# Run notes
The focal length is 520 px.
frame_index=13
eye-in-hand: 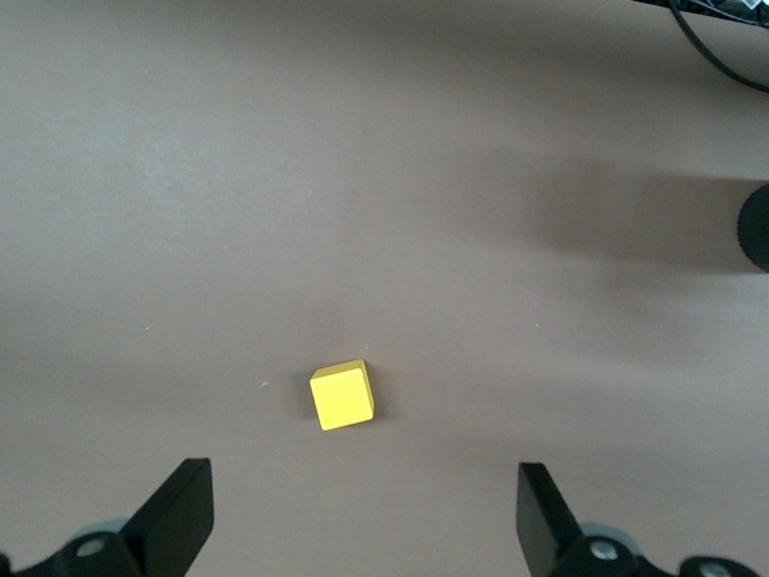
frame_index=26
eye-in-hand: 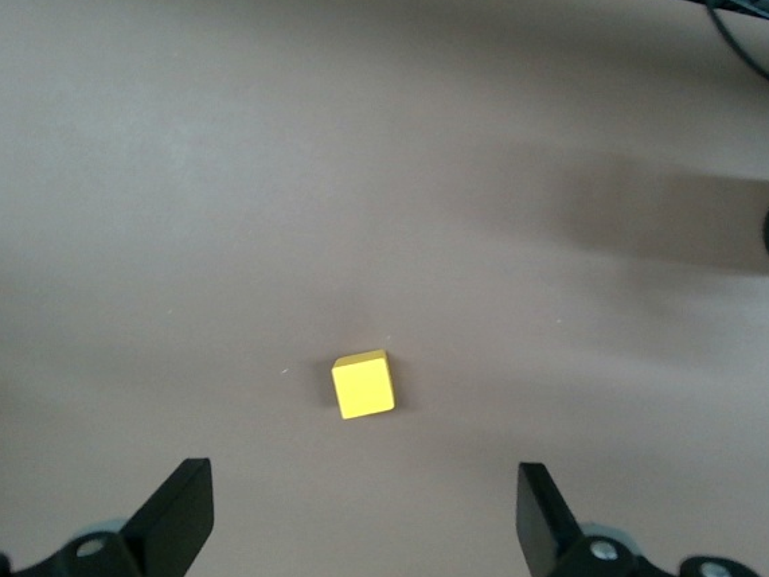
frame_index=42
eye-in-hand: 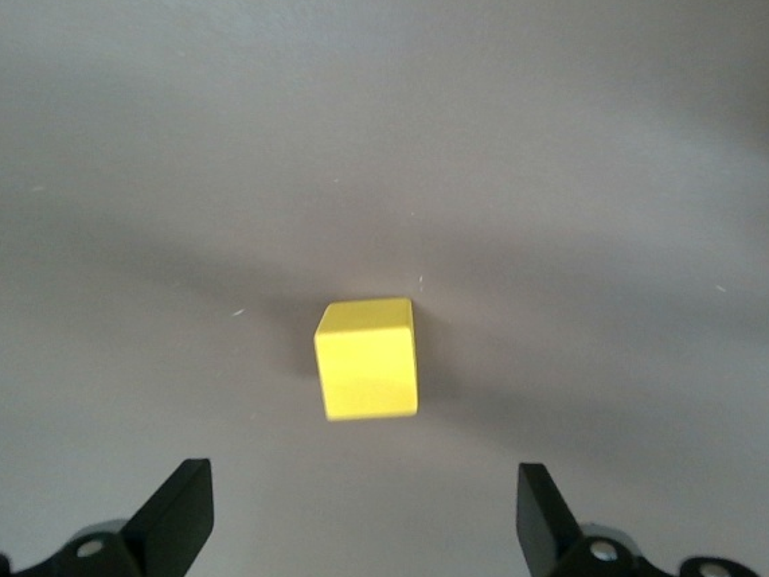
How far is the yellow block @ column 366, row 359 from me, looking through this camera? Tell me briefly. The yellow block @ column 366, row 359 sits 0.266m from the camera.
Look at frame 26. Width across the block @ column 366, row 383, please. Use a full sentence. The span of the block @ column 366, row 383 from edge to edge is 0.053m.
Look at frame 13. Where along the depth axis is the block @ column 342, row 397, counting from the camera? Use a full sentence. The photo places the block @ column 342, row 397 at a depth of 0.479m.
